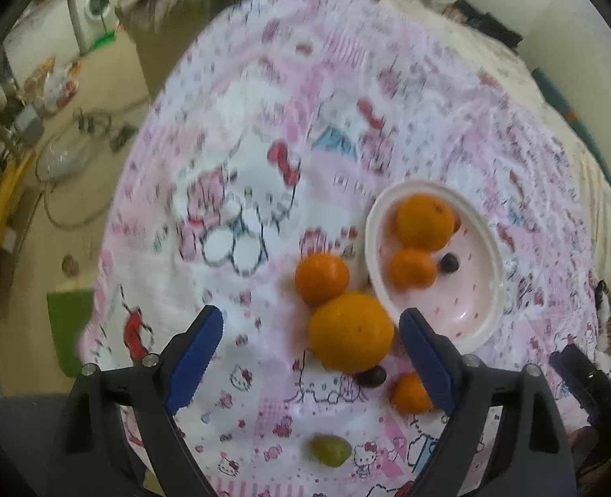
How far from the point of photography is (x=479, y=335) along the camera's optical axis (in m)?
0.202

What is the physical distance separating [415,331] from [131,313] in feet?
0.701

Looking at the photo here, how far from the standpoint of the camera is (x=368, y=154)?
0.267 m

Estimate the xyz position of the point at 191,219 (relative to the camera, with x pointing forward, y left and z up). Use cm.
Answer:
(19.0, 9.5, 2.4)

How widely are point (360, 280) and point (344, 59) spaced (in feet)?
1.184

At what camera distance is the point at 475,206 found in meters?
0.283

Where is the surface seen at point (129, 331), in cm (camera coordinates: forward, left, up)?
(16.5, 15.2, -7.2)

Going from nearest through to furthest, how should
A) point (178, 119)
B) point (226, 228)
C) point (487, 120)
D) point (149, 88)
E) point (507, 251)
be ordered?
point (226, 228) → point (178, 119) → point (507, 251) → point (487, 120) → point (149, 88)

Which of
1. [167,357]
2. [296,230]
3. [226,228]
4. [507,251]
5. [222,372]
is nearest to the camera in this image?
[167,357]

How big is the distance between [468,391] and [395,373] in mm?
170

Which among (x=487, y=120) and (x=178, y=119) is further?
(x=487, y=120)

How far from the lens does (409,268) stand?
20.3 centimetres

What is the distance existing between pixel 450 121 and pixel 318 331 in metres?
0.399

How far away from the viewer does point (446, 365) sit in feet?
0.214

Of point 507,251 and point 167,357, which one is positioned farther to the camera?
point 507,251

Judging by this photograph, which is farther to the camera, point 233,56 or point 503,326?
point 233,56

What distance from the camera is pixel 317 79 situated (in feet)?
0.962

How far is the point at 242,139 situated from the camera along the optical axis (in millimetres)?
215

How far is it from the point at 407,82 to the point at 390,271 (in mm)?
351

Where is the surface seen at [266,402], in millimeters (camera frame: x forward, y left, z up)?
(160, 30, -117)

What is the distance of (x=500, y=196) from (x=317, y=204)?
0.325 meters

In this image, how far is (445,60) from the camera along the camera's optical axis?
44.0 cm

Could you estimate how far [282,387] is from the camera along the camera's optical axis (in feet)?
0.553
